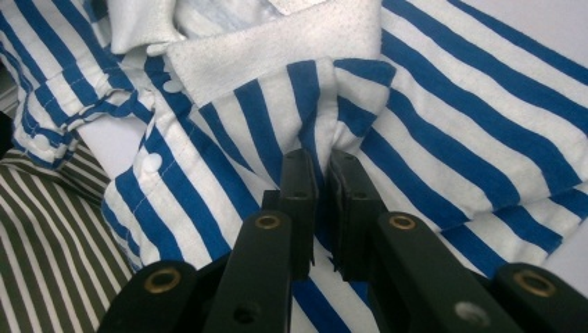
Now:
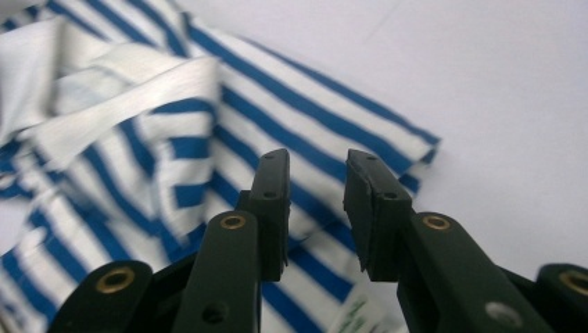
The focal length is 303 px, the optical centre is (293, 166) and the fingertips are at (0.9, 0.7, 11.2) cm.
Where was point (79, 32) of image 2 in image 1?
out of view
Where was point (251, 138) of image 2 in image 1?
[403, 88]
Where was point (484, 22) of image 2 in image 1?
out of view
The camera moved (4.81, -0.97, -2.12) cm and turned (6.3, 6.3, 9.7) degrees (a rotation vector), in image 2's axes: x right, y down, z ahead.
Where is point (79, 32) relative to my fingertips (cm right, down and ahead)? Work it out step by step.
Match in image 1: out of view, so can't triangulate
Estimated depth ≈ 18.5 cm
Right of the camera ≈ -13.2 cm
Down from the camera ≈ -8.3 cm
Offset = (right, down, depth) − fingertips = (-13.2, -8.3, 18.5) − (0.9, 0.7, 11.2) = (-14.1, -9.0, 7.3) cm
Would closing now pinch that exact spot? no
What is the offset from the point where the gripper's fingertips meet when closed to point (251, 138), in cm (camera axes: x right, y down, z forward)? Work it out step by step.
Match in image 1: (403, 88)
Lens distortion: small
Without the rotation = (403, 88) rotated by (-6.3, -6.3, -9.7) degrees = (354, 111)
Parallax in x = 354 − 251 = 103 px
Pixels from centre = 354 − 293 = 61 px
Depth = (focal length × move right − pixels from centre × move ahead) ÷ parallax = (303 × 4.81 − 61 × (-2.12)) ÷ 103 = (1457.43 − (-129.32)) ÷ 103 = 1586.75 ÷ 103 = 15.4 cm
Right of the camera = (x − centre x) × depth ÷ focal length = (251 − 293) × 15.4 ÷ 303 = -2.1 cm
Down from the camera = (y − centre y) × depth ÷ focal length = (138 − 166) × 15.4 ÷ 303 = -1.4 cm
Offset = (right, down, depth) − fingertips = (-2.1, -1.4, 15.4) − (0.9, 0.7, 11.2) = (-3.0, -2.1, 4.2) cm
Would closing now pinch that exact spot? no
